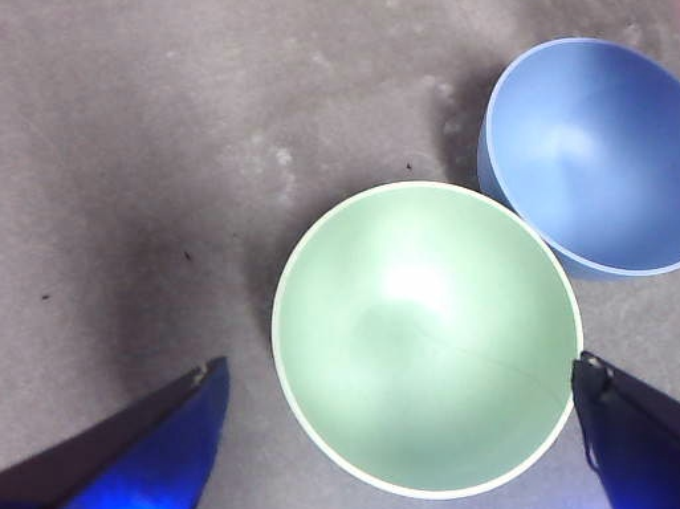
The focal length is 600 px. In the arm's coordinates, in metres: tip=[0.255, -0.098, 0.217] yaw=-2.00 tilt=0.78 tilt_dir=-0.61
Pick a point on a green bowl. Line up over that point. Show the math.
Green bowl: at (427, 339)
Going straight down, the gripper lands at: (333, 455)
Offset right in the picture: about 0.052 m
Offset up in the picture: about 0.064 m
Picture right, in the arm's axes = (cos(yaw), sin(yaw)) = (cos(-2.00), sin(-2.00)) = (-0.416, -0.909)
Picture up, in the arm's axes = (-sin(yaw), cos(yaw)) = (0.909, -0.416)
Move = offset right * picture right + offset up * picture up = 0.052 * (-0.416, -0.909) + 0.064 * (0.909, -0.416) = (0.037, -0.074) m
Target = tip + move = (0.255, -0.098) + (0.037, -0.074) = (0.292, -0.172) m
Length of the move = sqrt(0.037^2 + (-0.074)^2) = 0.083 m
Lined up before moving (within 0.02 m)? 0.083 >= 0.02, so no
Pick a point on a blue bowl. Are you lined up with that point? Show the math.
Blue bowl: at (609, 155)
Going straight down, the gripper lands at: (333, 455)
Offset right in the picture: about 0.175 m
Offset up in the picture: about 0.191 m
Picture right, in the arm's axes = (cos(yaw), sin(yaw)) = (cos(-2.00), sin(-2.00)) = (-0.416, -0.909)
Picture up, in the arm's axes = (-sin(yaw), cos(yaw)) = (0.909, -0.416)
Move = offset right * picture right + offset up * picture up = 0.175 * (-0.416, -0.909) + 0.191 * (0.909, -0.416) = (0.101, -0.239) m
Target = tip + move = (0.255, -0.098) + (0.101, -0.239) = (0.356, -0.337) m
Length of the move = sqrt(0.101^2 + (-0.239)^2) = 0.259 m
Lined up (within 0.02 m)? 0.259 >= 0.02, so no
